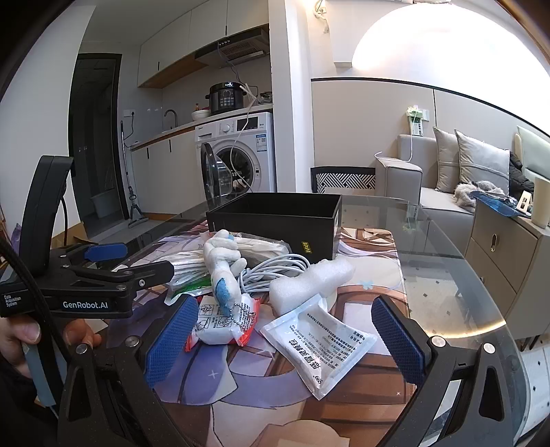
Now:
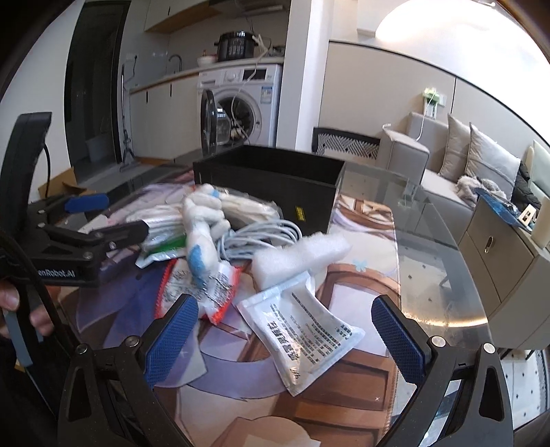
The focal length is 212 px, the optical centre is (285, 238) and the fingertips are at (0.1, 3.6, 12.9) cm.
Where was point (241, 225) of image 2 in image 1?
[256, 263]
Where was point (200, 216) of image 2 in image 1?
[221, 255]
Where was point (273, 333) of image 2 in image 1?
[294, 348]
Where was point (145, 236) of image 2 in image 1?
[171, 276]
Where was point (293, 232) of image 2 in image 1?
[302, 263]
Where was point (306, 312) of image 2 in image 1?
[321, 327]
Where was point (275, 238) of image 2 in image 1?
[288, 270]
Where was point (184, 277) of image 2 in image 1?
[211, 309]
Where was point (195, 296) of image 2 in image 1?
[221, 323]
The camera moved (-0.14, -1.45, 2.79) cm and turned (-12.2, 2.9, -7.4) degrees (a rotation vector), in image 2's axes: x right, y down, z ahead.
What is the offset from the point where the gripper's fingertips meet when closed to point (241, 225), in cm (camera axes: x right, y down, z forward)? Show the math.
Match in image 1: (256, 263)
Lens distortion: too large to triangulate
Depth by eye ≈ 20.1 cm
Right of the camera = (x - centre x) · depth / focal length = (241 - 285) · 20.1 / 212 = -4.2 cm
Down from the camera = (y - centre y) · depth / focal length = (225 - 238) · 20.1 / 212 = -1.2 cm
Offset = (right, down, depth) - fingertips = (-4.2, -1.2, 20.1) - (0.1, 3.6, 12.9) = (-4.3, -4.8, 7.2) cm
Between the fingers? no
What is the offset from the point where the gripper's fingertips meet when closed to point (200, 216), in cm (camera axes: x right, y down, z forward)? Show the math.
Match in image 1: (221, 255)
Lens distortion: too large to triangulate
Depth by eye ≈ 16.2 cm
Right of the camera ≈ -6.9 cm
Down from the camera ≈ -1.8 cm
Offset = (right, down, depth) - fingertips = (-6.9, -1.8, 16.2) - (0.1, 3.6, 12.9) = (-7.0, -5.4, 3.3) cm
Between the fingers? no
